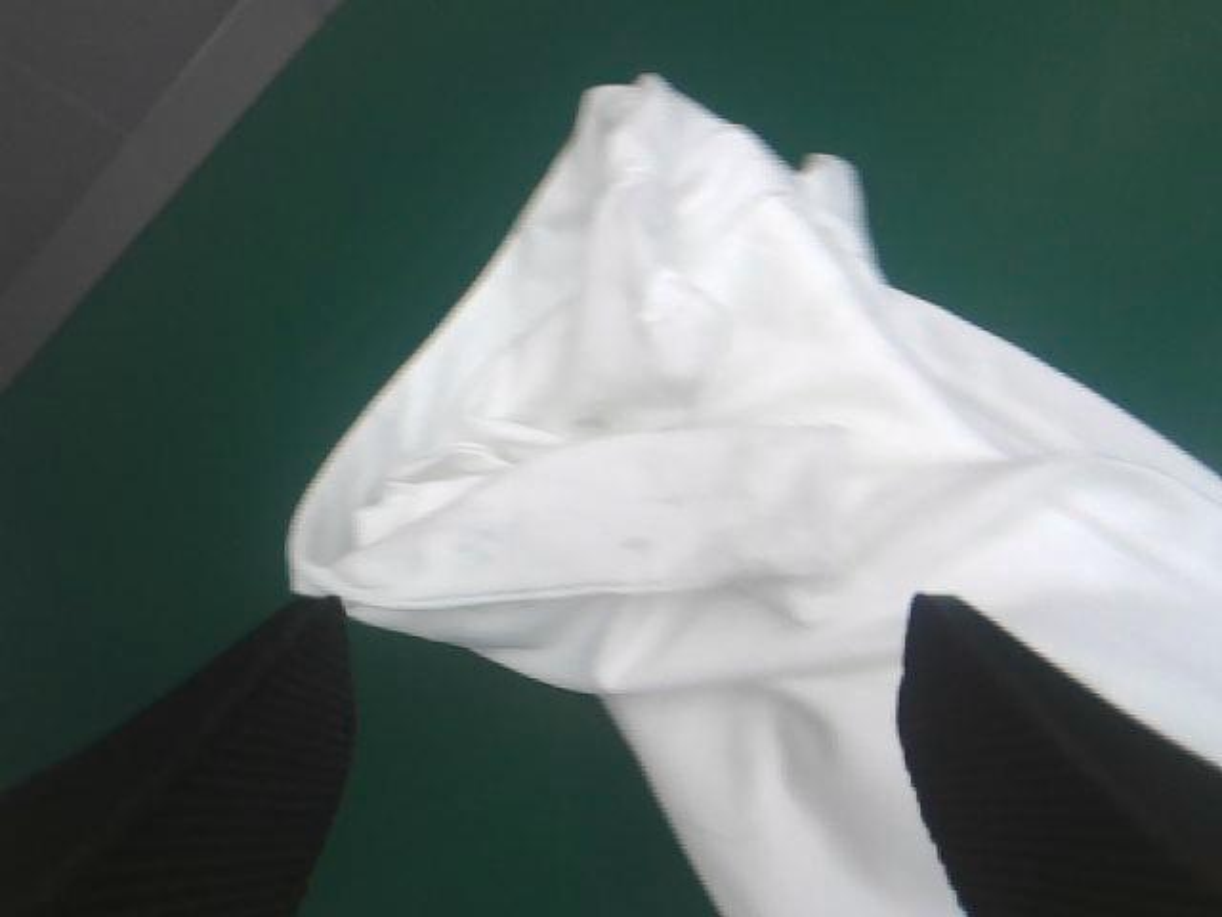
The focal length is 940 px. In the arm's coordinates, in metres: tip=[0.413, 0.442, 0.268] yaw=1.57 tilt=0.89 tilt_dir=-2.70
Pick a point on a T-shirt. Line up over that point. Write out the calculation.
T-shirt: at (726, 516)
Going straight down, the gripper lands at: (888, 757)
Error right in the image ≈ -0.037 m
Error up in the image ≈ 0.066 m
Image right, in the arm's axes = (cos(yaw), sin(yaw)) = (cos(1.57), sin(1.57)) = (0.001, 1.000)
Image up, in the arm's axes = (-sin(yaw), cos(yaw)) = (-1.000, 0.001)
Move = error right × image right + error up × image up = -0.037 × (0.001, 1.000) + 0.066 × (-1.000, 0.001) = (-0.066, -0.037) m
Goal = tip + move = (0.413, 0.442) + (-0.066, -0.037) = (0.347, 0.405) m
Length of the move = √((-0.066)² + (-0.037)²) = 0.076 m
Lined up before the move (within 0.02 m)? 0.076 ≥ 0.02, so no
